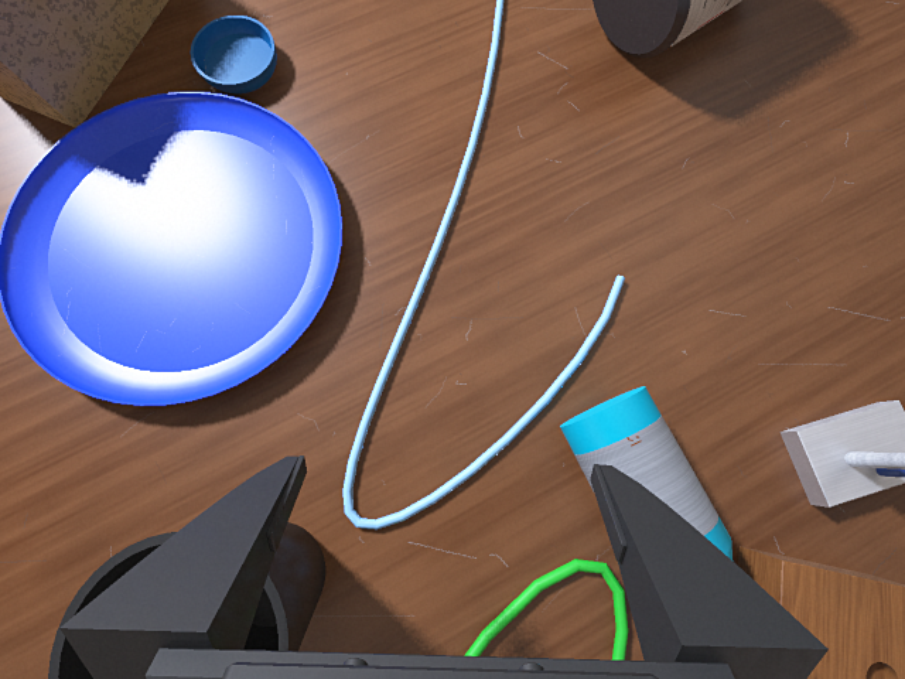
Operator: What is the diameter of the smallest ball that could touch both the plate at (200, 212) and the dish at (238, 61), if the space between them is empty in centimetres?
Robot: 0.8
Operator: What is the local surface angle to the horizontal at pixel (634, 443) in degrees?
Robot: 7
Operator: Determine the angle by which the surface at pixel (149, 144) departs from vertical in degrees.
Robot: 89
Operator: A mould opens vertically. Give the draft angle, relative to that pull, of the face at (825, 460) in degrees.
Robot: 90
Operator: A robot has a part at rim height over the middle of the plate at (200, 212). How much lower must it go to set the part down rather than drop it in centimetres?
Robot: 1.0
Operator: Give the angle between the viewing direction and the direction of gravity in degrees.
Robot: 13
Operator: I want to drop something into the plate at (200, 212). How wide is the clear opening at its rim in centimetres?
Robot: 18.3
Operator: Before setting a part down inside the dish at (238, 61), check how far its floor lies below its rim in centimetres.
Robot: 1.0
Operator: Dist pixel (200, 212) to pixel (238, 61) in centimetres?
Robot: 10.5
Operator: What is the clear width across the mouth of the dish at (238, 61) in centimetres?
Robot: 4.7
